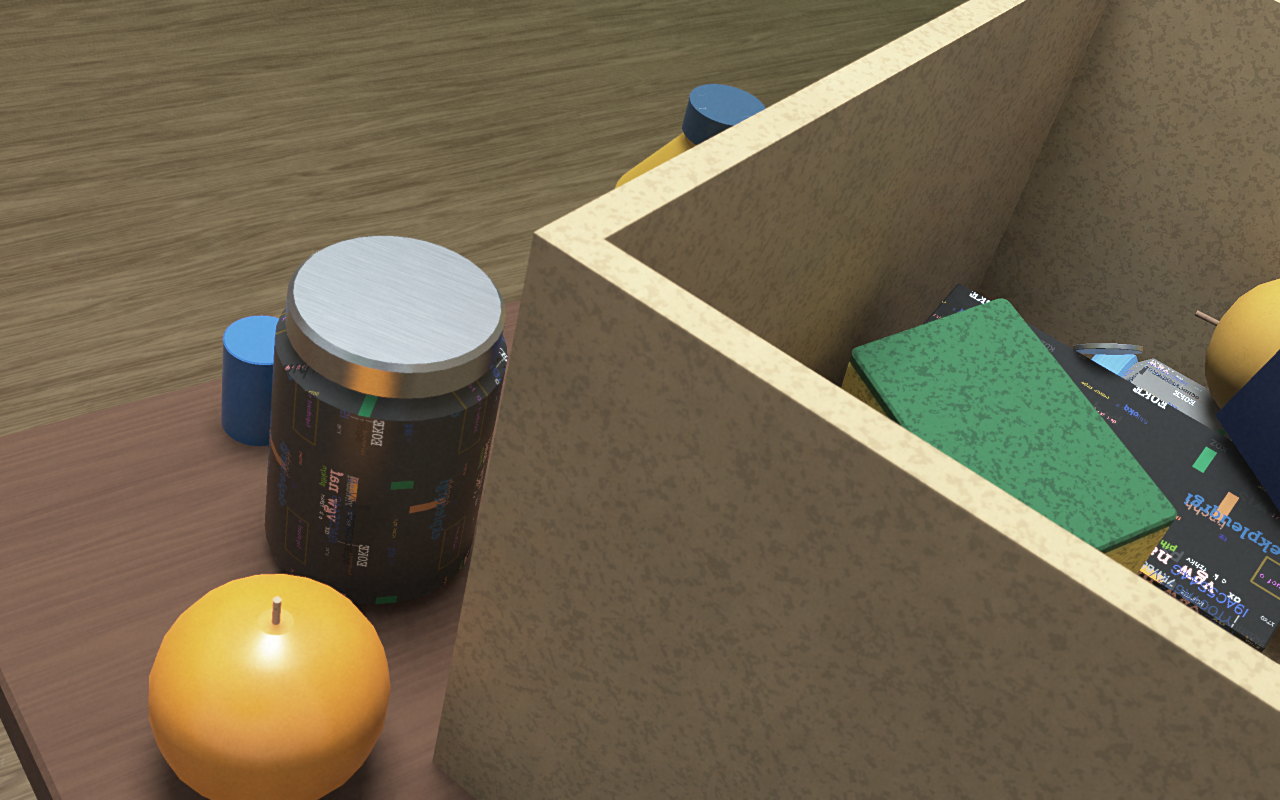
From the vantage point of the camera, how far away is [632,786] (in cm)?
42.2

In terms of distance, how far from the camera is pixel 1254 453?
0.500 m

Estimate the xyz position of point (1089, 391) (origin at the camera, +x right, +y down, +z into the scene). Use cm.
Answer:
(16.6, -0.3, 53.1)

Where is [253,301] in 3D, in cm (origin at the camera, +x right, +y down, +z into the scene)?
(-48.6, -12.4, 181.0)

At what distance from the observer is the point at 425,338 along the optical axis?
46.8 cm

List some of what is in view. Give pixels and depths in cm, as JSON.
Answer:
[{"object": "cylinder", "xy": [248, 379], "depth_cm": 55.7}, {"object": "coin", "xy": [1108, 349], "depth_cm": 53.1}]

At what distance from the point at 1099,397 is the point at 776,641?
0.228 metres

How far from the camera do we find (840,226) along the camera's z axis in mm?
489

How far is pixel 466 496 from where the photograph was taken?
1.685 ft

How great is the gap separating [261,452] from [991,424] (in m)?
0.288

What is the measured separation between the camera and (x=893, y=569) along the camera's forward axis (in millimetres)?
323

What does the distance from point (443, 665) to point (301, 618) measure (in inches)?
3.64

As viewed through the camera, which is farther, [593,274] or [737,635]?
[737,635]

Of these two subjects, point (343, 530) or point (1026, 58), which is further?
point (1026, 58)

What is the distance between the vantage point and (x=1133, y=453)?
1.695 ft

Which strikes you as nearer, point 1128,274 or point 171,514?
point 171,514

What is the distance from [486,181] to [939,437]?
1.717m

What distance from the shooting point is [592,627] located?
0.400 meters
